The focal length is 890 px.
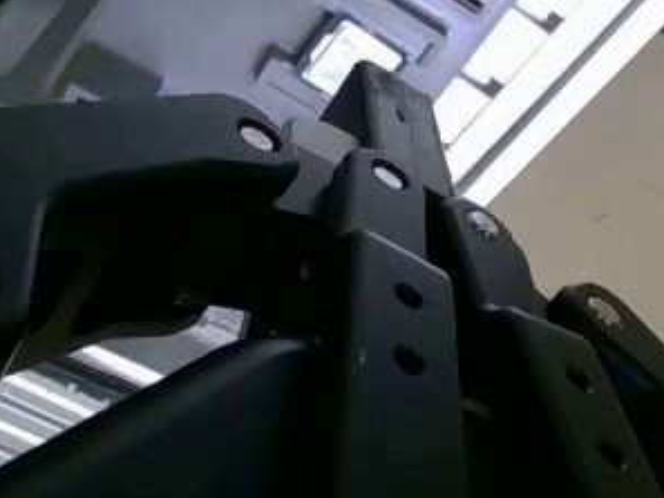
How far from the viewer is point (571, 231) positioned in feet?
4.653

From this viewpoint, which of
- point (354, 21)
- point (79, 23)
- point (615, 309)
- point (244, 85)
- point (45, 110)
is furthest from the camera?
point (244, 85)

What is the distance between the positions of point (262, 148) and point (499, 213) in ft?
4.316

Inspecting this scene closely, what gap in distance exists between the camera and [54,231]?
3.46 inches

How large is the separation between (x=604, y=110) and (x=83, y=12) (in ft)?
3.630

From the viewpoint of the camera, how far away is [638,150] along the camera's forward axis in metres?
1.327

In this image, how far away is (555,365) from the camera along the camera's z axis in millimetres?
95

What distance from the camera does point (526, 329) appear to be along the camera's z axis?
0.099 m

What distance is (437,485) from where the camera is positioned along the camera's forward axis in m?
0.072

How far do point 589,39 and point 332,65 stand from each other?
0.113 metres

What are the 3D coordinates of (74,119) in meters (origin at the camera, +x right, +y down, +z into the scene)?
(-0.028, -0.014, 0.094)

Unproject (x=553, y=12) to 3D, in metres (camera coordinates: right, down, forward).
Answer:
(0.094, -0.101, 0.366)

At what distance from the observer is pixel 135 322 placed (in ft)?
0.338

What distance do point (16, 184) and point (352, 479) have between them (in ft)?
0.133

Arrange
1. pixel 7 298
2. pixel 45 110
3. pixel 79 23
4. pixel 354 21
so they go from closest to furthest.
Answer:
1. pixel 7 298
2. pixel 45 110
3. pixel 79 23
4. pixel 354 21

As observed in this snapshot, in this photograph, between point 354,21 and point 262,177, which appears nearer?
point 262,177

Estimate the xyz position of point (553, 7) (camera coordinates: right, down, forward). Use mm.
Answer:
(94, -102, 364)

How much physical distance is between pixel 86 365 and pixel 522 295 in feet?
0.657

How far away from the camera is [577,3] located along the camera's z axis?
1.192ft

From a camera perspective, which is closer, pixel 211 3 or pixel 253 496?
pixel 253 496

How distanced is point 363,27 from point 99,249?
275 mm

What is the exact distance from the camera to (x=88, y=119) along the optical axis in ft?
0.313
